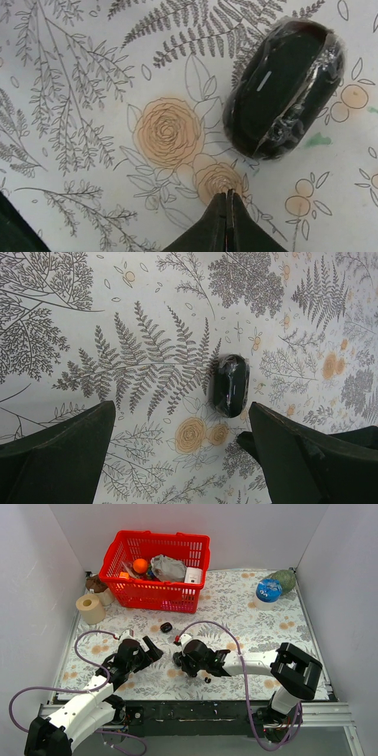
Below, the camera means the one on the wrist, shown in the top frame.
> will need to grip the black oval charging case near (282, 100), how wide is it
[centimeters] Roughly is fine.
4cm
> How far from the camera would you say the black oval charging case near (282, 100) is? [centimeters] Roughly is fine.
14cm
